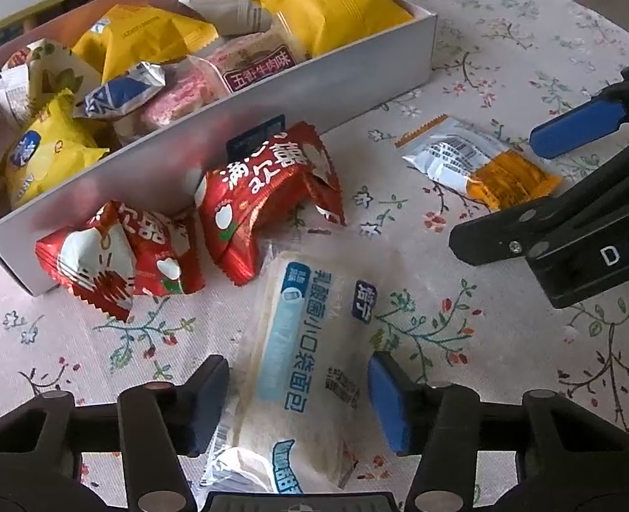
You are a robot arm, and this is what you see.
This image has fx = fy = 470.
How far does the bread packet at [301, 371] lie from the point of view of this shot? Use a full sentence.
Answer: The depth of the bread packet at [301, 371] is 142 millimetres.
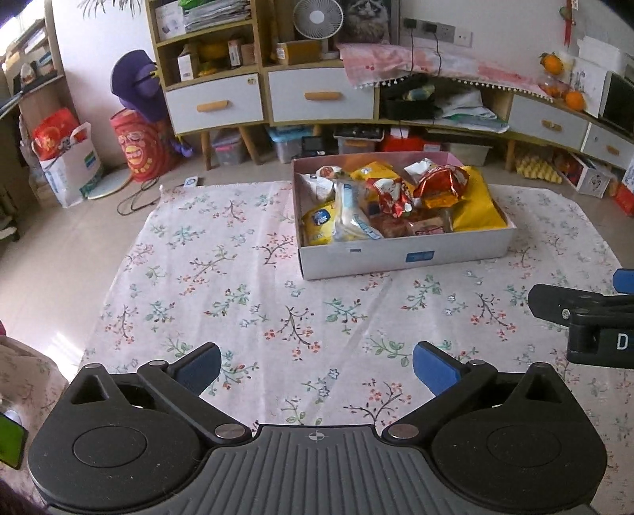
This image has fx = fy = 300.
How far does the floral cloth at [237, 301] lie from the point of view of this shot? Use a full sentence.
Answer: The depth of the floral cloth at [237, 301] is 297 millimetres.
